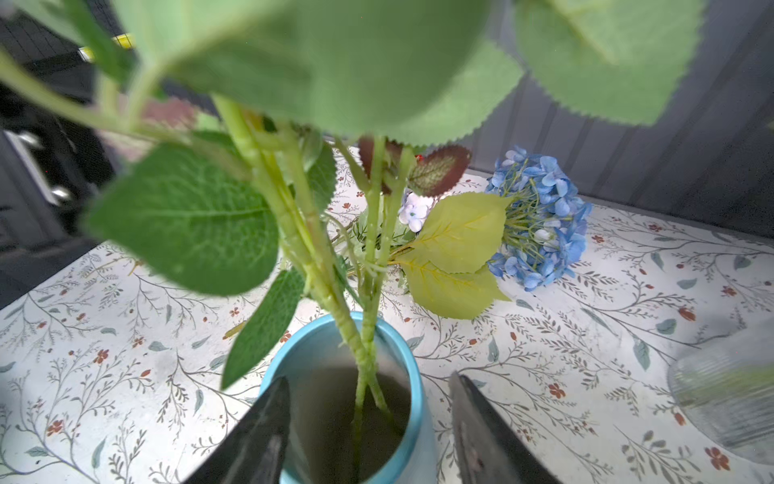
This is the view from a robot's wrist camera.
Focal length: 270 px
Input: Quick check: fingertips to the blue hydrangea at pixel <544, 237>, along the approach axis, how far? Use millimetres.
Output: Moving straight along its axis, the tool tip reaches the level of the blue hydrangea at pixel <544, 237> after 255 mm.
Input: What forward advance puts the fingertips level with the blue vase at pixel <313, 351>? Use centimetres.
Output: Along the gripper's pointing direction, the blue vase at pixel <313, 351> lies ahead of the fingertips by 4.2 cm.
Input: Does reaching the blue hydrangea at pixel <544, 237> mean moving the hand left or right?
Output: Measured against the claw, the blue hydrangea at pixel <544, 237> lies right.
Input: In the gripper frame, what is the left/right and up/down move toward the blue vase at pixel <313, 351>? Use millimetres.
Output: To line the gripper up with the blue vase at pixel <313, 351> in its own frame, it should move 30 mm left and 29 mm down.
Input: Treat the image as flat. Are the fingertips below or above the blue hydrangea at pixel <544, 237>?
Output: The fingertips appear below the blue hydrangea at pixel <544, 237> in the image.
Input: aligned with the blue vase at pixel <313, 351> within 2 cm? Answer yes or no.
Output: no
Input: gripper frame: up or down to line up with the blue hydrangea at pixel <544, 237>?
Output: For pointing at the blue hydrangea at pixel <544, 237>, the required vertical shift in the tool frame is down.
